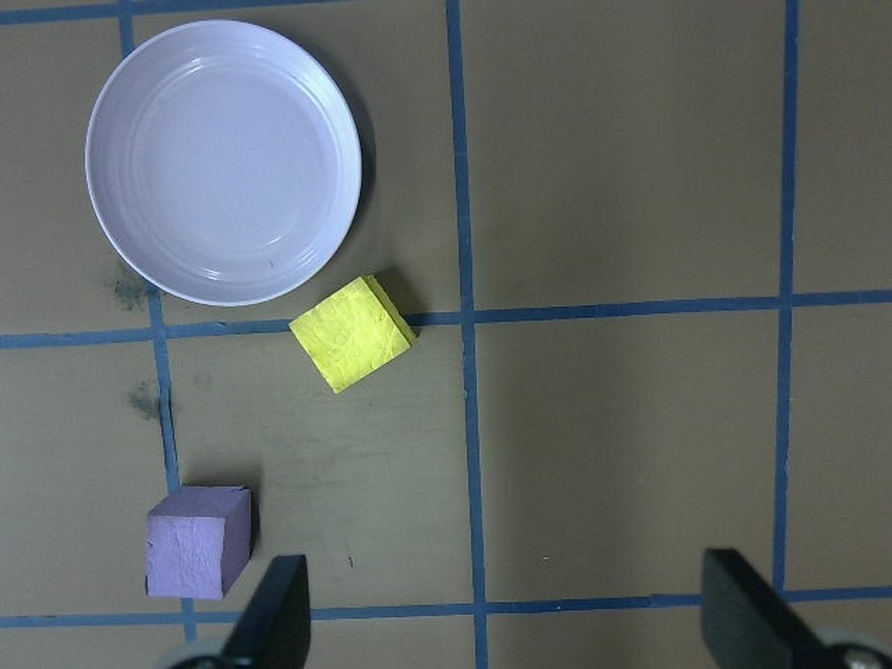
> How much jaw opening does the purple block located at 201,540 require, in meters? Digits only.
0.078
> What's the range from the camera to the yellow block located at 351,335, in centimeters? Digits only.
43.9
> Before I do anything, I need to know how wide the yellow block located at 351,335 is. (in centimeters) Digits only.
6.9
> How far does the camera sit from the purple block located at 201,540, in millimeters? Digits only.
459
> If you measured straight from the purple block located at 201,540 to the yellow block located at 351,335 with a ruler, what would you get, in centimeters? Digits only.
18.4
